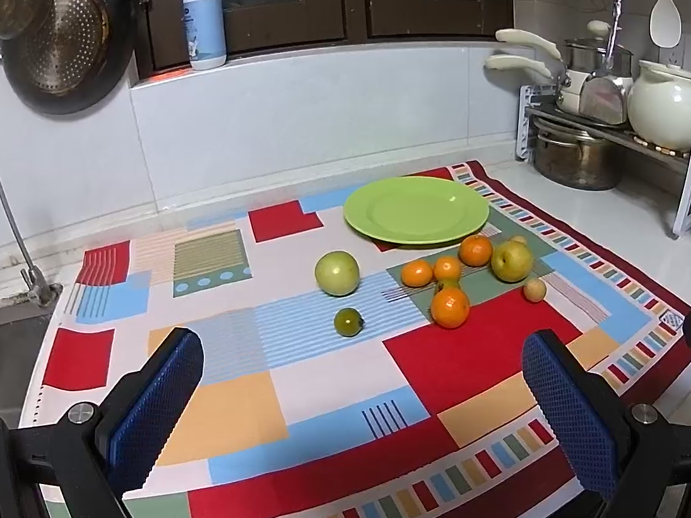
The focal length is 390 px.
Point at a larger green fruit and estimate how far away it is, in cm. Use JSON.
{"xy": [336, 272], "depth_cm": 41.8}
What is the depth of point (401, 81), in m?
0.648
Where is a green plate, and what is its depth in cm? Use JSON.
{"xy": [396, 209], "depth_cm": 61.0}
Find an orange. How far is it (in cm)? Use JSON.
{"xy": [477, 249], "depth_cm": 45.7}
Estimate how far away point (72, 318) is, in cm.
38.5
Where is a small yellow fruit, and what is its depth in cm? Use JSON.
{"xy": [532, 289], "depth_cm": 39.3}
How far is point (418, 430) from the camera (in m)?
0.277
